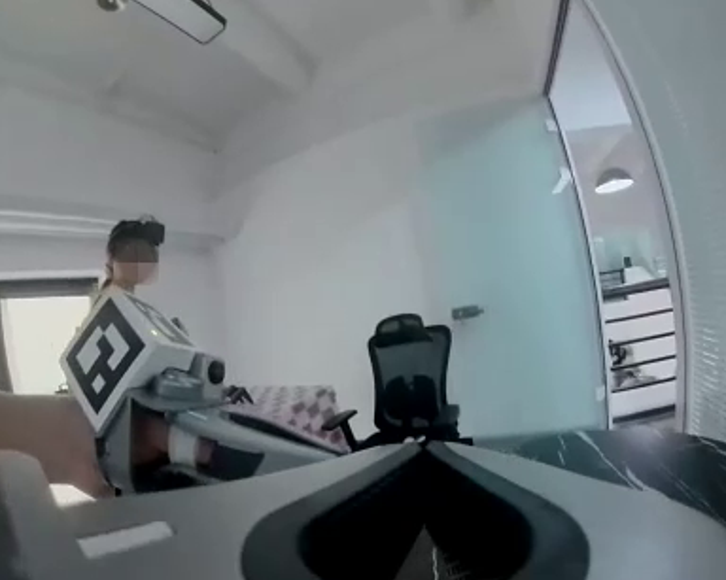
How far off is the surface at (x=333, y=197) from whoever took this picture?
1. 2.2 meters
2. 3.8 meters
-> 1
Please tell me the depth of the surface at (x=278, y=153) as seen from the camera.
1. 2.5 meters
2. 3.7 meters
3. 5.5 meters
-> 1
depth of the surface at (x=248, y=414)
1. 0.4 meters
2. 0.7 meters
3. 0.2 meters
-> 3
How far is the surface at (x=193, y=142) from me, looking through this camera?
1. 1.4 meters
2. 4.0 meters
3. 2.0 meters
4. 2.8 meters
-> 4
